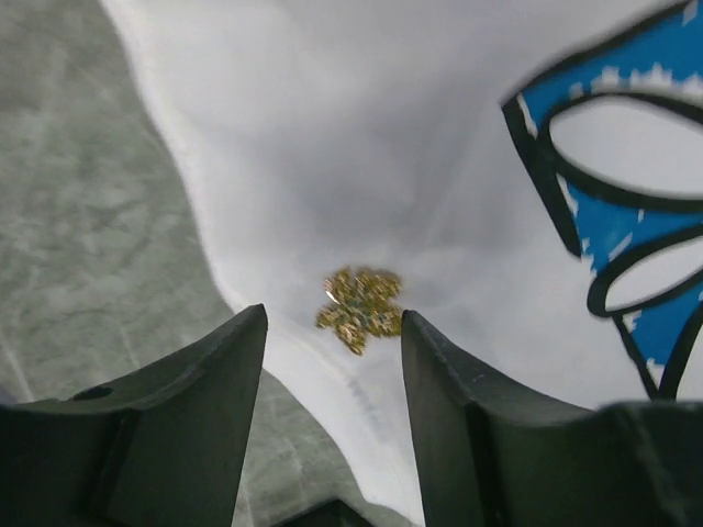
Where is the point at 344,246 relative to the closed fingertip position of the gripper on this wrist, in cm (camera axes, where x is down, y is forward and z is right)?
(-2.6, 3.5, 0.3)

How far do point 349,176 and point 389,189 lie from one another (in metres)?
0.02

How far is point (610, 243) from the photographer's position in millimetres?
169

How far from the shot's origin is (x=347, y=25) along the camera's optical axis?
146 mm

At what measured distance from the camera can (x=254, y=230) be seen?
0.19 m

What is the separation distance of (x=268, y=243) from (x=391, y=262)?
0.05 m

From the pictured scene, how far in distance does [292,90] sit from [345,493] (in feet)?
0.75

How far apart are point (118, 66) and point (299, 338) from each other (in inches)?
5.39

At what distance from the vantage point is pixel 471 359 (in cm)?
9.8

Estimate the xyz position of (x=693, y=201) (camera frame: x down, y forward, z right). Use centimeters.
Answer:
(-2.4, 15.9, 12.8)

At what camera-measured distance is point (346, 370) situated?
215 mm

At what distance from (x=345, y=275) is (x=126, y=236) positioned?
10.2 centimetres

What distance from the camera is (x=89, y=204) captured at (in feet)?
0.62

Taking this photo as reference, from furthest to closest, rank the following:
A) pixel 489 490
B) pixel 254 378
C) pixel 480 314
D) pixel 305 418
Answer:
1. pixel 305 418
2. pixel 480 314
3. pixel 254 378
4. pixel 489 490

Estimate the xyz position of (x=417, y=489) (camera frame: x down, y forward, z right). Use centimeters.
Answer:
(13.0, 24.9, 4.0)

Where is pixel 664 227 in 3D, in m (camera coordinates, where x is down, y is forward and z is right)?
(-0.015, 0.164, 0.121)

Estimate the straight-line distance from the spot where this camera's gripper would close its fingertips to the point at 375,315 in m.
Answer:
0.05

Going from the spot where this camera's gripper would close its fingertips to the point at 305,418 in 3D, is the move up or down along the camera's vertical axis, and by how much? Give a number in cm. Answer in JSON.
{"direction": "down", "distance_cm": 6.6}

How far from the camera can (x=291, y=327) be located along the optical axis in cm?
20.7

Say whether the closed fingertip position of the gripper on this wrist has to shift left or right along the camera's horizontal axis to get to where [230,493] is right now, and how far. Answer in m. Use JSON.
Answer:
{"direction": "left", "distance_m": 0.025}

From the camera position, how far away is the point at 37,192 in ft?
0.62

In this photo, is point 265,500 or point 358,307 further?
point 265,500

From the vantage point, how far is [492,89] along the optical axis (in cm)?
15.0

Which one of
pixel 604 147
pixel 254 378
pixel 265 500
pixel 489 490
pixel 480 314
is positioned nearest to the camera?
pixel 489 490

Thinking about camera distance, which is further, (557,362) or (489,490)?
(557,362)

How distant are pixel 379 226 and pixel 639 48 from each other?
10.7cm

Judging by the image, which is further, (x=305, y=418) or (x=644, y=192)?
(x=305, y=418)
